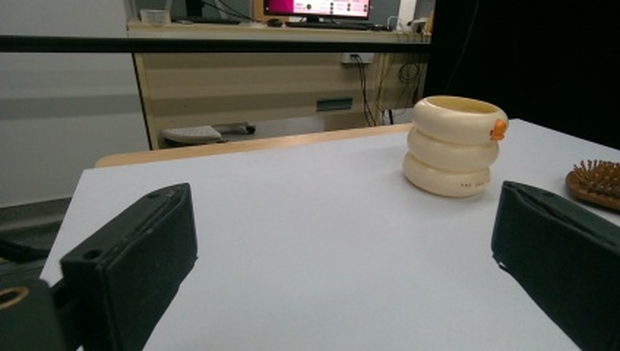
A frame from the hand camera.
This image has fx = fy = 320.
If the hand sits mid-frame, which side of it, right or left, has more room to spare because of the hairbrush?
left
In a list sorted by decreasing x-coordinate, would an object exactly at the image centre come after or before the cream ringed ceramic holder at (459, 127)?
after
